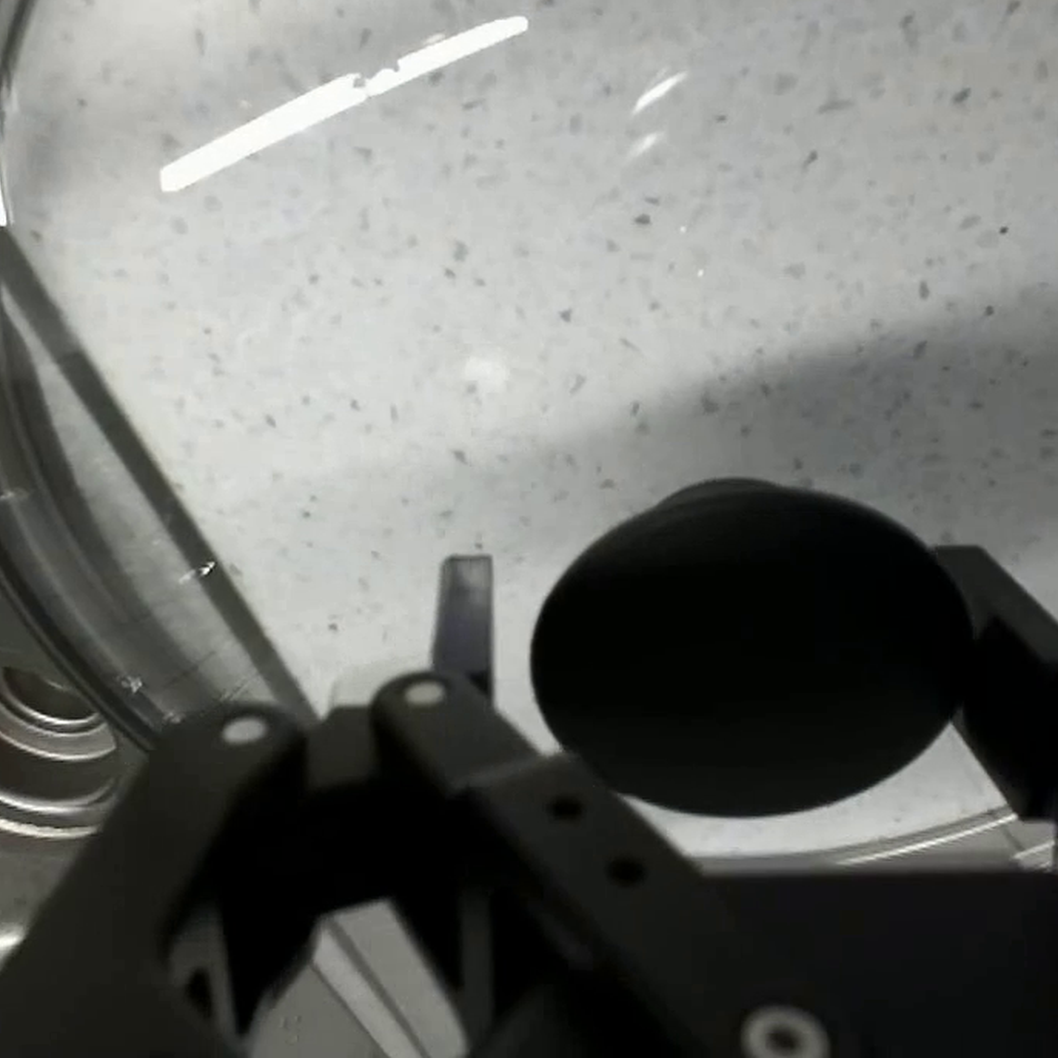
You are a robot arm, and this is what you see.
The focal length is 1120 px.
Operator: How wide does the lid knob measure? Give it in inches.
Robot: About 2.3 inches.
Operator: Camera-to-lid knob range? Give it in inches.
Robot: The lid knob sits about 5.9 inches away.
